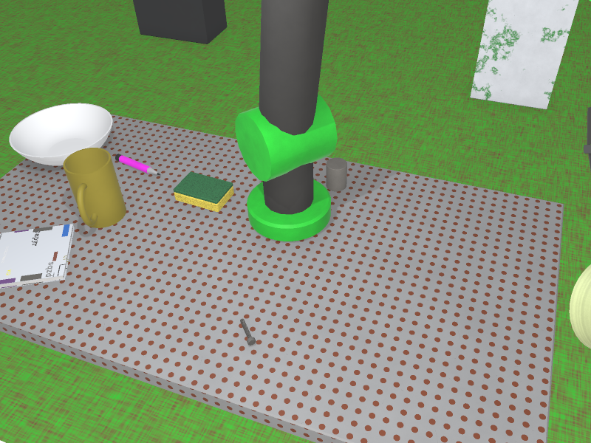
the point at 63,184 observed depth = 103.9 cm
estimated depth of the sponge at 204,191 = 97.0 cm
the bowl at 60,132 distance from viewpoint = 114.9 cm
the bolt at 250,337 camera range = 75.7 cm
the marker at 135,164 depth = 105.8 cm
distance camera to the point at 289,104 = 76.0 cm
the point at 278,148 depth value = 79.3 cm
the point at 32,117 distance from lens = 112.3 cm
